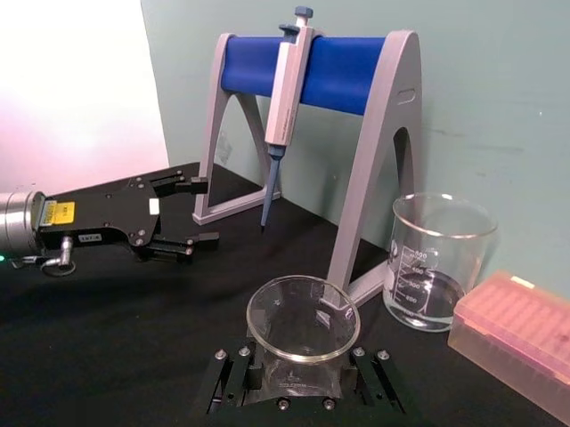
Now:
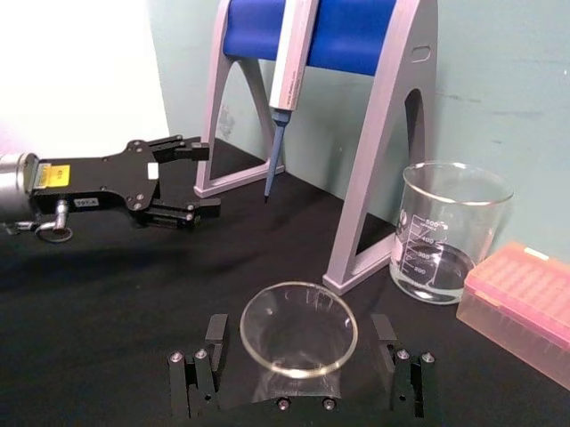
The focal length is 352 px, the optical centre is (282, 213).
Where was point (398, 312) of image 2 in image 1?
[391, 340]
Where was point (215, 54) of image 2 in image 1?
[214, 89]
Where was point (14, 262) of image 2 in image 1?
[17, 292]
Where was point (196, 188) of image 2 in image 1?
[194, 215]
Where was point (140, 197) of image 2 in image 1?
[141, 232]
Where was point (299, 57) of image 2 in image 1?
[293, 96]
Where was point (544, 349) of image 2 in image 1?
[531, 376]
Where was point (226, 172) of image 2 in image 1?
[224, 198]
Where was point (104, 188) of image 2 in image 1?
[107, 224]
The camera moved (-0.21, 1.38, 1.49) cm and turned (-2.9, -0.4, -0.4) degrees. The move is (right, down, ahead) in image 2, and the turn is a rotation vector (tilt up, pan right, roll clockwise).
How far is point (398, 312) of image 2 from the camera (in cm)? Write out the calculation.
In image 1: (391, 340)
Lens distortion: small
Without the rotation = (391, 340) rotated by (2.9, 0.4, 0.4) degrees = (391, 321)
Shift in y = 321 - 312 = 9 px, too small to triangulate
Depth ≈ 33.6 cm
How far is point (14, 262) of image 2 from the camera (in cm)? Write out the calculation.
In image 1: (17, 292)
Lens distortion: small
Without the rotation = (17, 292) rotated by (2.9, 0.4, 0.4) degrees = (23, 271)
Shift in x = 23 - 14 = 9 px, too small to triangulate
Depth ≈ 40.2 cm
